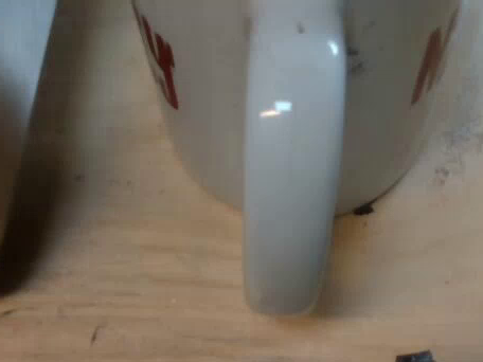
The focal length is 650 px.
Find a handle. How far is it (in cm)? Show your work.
Pixel: (291, 159)
Edges: (245, 155), (340, 158)
Size in the image = sqrt((340 - 245)**2 + (158 - 155)**2) = 95 px
Physical size ~ 1.7 cm
Depth = focal length * physical size / size in the image = 650 * 1.7 / 95 = 11.6 cm
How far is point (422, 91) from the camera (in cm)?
16.0
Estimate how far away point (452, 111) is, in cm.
21.6
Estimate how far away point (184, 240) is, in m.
0.191
